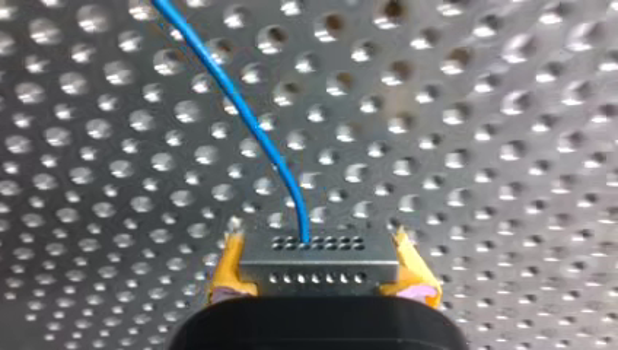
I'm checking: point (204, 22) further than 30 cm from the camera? no
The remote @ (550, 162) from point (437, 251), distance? I'd need a view that shows the remote, and this one doesn't.
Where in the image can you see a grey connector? (321, 261)
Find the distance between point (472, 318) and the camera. 23.3 cm
